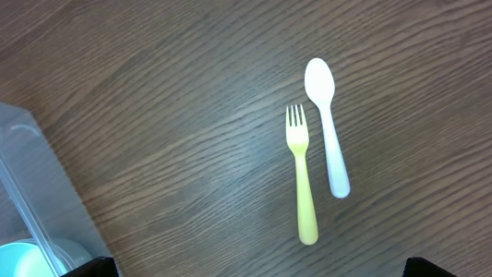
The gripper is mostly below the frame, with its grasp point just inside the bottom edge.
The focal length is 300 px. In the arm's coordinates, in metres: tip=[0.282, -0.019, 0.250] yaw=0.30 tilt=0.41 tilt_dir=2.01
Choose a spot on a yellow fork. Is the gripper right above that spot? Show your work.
Yellow fork: at (297, 132)
Going straight down, the gripper lands at: (270, 190)
Error right in the image ≈ 0.032 m
Error up in the image ≈ 0.067 m
Image right, in the arm's axes = (cos(yaw), sin(yaw)) = (cos(0.30), sin(0.30)) = (0.955, 0.296)
Image up, in the arm's axes = (-sin(yaw), cos(yaw)) = (-0.296, 0.955)
Move = error right × image right + error up × image up = 0.032 × (0.955, 0.296) + 0.067 × (-0.296, 0.955) = (0.011, 0.073) m
Target = tip + move = (0.282, -0.019) + (0.011, 0.073) = (0.293, 0.054) m
Distance to move = √(0.011² + 0.073²) = 0.074 m
Lined up (within 0.02 m)? 0.074 ≥ 0.02, so no
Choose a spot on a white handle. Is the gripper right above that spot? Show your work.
White handle: at (336, 166)
Going straight down, the gripper lands at: (270, 190)
Error right in the image ≈ 0.076 m
Error up in the image ≈ 0.029 m
Image right, in the arm's axes = (cos(yaw), sin(yaw)) = (cos(0.30), sin(0.30)) = (0.955, 0.296)
Image up, in the arm's axes = (-sin(yaw), cos(yaw)) = (-0.296, 0.955)
Move = error right × image right + error up × image up = 0.076 × (0.955, 0.296) + 0.029 × (-0.296, 0.955) = (0.064, 0.050) m
Target = tip + move = (0.282, -0.019) + (0.064, 0.050) = (0.346, 0.031) m
Distance to move = √(0.064² + 0.050²) = 0.081 m
Lined up (within 0.02 m)? 0.081 ≥ 0.02, so no
